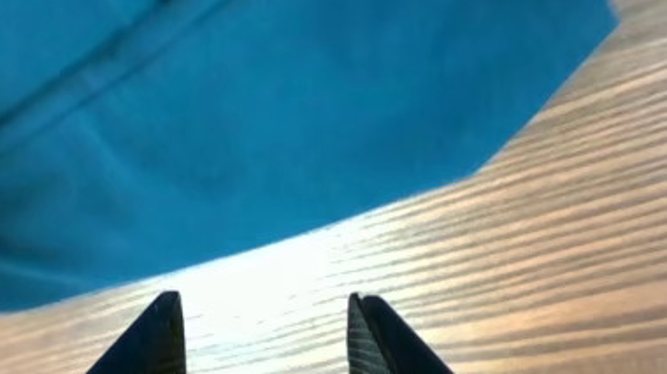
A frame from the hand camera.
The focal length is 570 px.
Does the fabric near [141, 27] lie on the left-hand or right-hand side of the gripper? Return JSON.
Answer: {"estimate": "left"}
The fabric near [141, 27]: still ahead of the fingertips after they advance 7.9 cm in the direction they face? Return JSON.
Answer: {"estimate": true}
